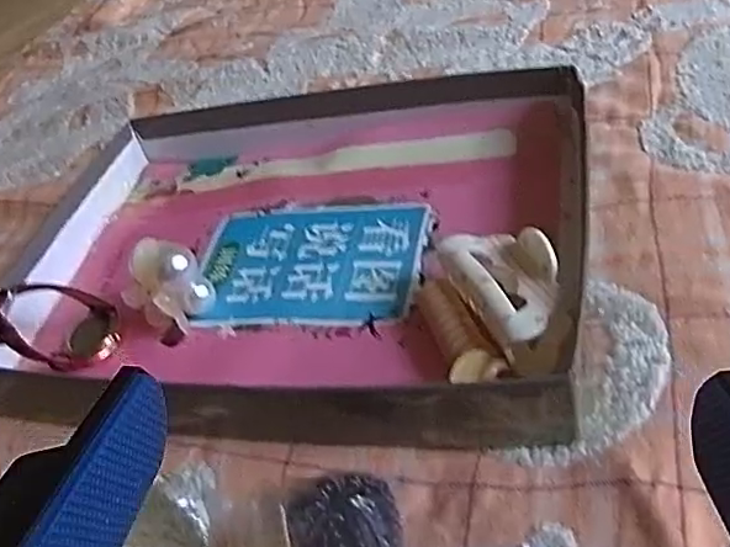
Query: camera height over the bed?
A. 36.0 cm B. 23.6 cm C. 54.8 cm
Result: B.
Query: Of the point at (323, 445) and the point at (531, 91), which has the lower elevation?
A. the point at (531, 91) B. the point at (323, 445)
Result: B.
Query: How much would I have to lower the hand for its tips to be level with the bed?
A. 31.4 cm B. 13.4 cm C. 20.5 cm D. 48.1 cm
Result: B.
